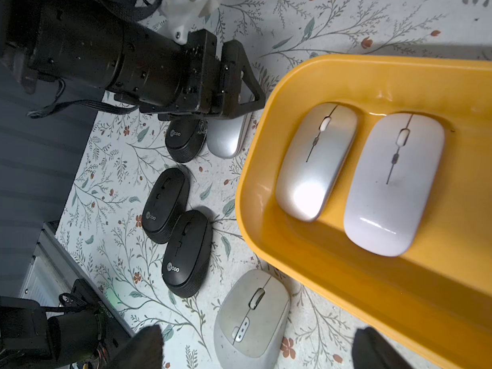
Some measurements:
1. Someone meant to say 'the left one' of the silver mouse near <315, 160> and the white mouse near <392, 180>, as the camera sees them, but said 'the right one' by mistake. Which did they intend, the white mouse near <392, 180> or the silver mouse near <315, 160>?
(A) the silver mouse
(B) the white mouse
(A)
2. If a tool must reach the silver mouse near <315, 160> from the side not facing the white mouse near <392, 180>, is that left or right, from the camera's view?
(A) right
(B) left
(B)
